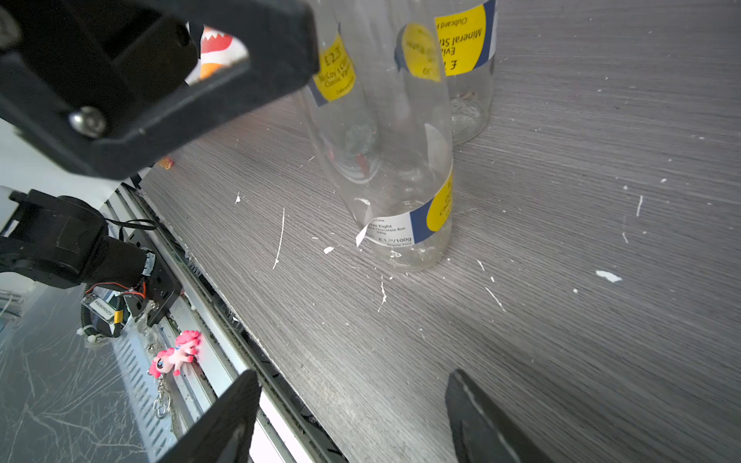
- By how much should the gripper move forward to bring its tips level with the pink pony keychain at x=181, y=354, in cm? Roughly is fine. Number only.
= 14
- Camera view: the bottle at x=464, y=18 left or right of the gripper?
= right
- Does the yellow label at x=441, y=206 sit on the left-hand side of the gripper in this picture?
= No
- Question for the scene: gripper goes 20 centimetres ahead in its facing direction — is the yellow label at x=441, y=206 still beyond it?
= No
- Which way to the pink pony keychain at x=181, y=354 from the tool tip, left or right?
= left
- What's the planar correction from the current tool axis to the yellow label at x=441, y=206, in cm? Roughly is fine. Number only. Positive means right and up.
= 5, 3
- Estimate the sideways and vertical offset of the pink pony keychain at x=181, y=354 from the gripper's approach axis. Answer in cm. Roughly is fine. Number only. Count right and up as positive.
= -19, -15
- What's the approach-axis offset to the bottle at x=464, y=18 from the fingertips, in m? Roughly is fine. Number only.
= 0.13
